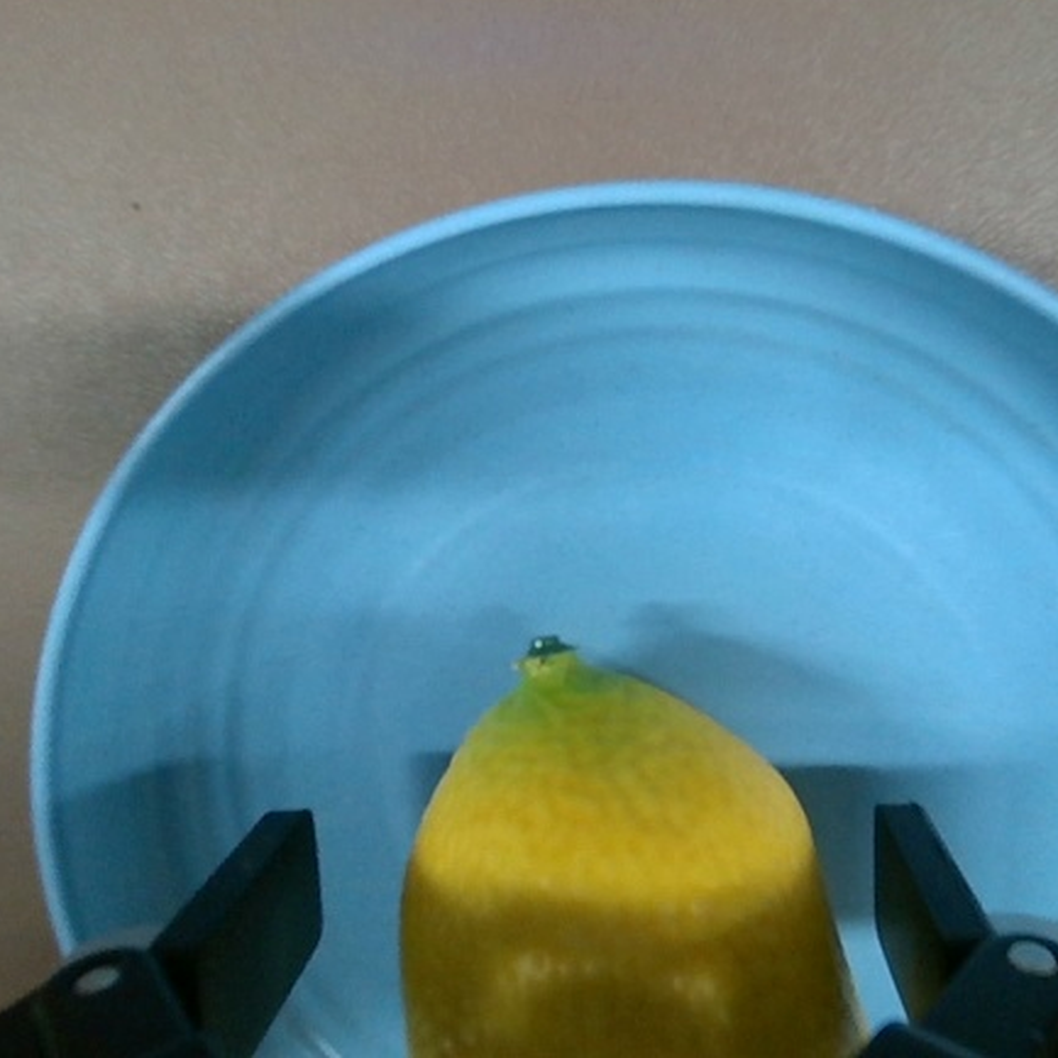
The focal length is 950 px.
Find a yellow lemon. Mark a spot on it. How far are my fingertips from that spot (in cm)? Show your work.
Where the fingertips would meet: pixel (597, 819), depth ~ 16.4 cm
Yellow lemon: pixel (607, 863), depth ~ 11.3 cm
Forward = object depth - fingertip depth = 11.3 - 16.4 = -5.1 cm
Right of the fingertips ~ 0.4 cm
Down from the fingertips ~ -1.3 cm
Distance = sqrt(forward**2 + right**2 + down**2) = sqrt((-5.1)**2 + 0.4**2 + (-1.3)**2) = 5.3 cm
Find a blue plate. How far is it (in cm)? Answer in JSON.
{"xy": [851, 497], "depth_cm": 15.0}
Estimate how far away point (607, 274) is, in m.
0.14
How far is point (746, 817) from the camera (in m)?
0.12
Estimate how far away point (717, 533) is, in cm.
15.4
